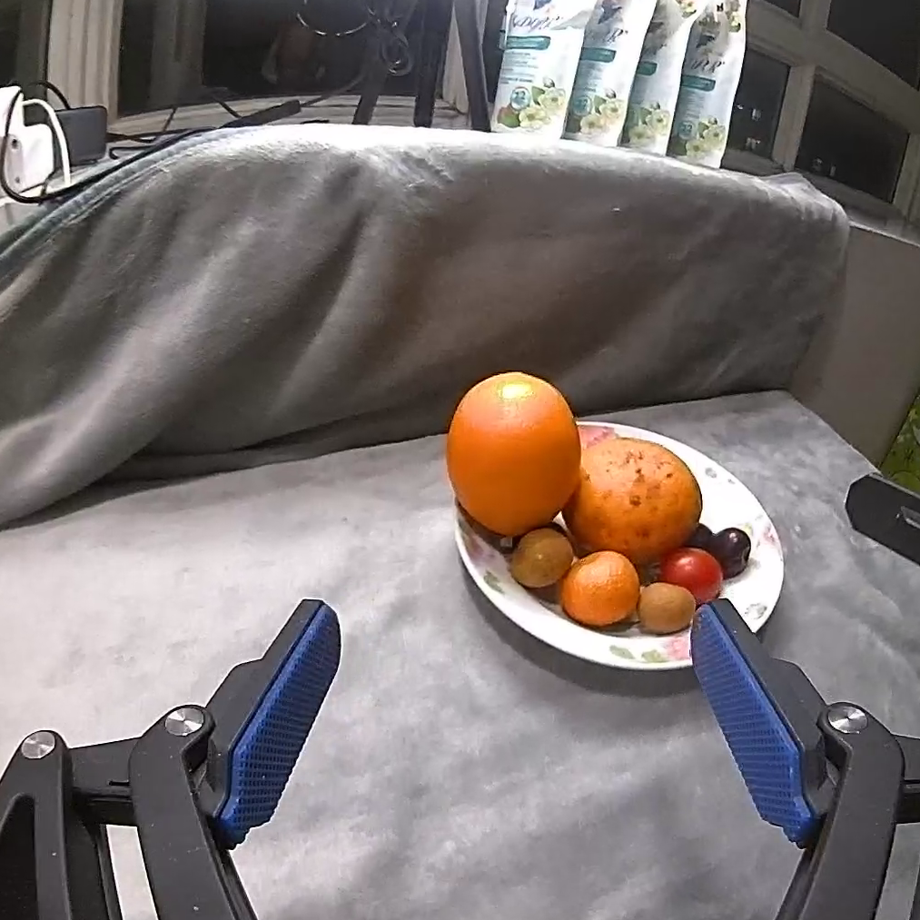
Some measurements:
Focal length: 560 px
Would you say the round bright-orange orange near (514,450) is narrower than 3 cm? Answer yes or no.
no
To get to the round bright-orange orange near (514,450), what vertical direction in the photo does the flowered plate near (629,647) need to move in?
up
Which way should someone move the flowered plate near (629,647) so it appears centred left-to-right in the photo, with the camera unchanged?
left
